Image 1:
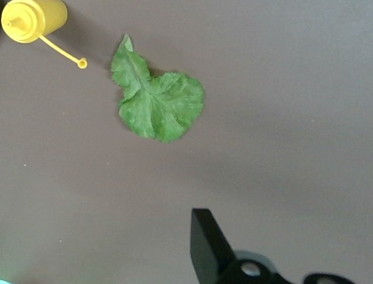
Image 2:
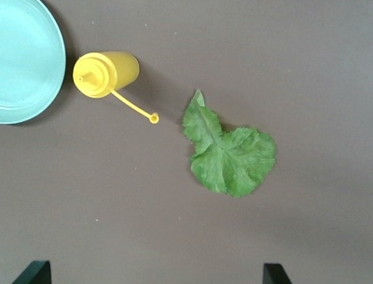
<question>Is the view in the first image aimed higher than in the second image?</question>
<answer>No</answer>
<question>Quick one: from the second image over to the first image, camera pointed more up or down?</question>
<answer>Down</answer>
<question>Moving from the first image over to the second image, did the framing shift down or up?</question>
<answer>Up</answer>
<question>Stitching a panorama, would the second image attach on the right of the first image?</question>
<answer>No</answer>
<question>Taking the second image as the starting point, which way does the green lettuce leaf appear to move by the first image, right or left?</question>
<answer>Left</answer>
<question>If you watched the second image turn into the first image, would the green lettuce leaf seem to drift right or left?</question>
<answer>Left</answer>
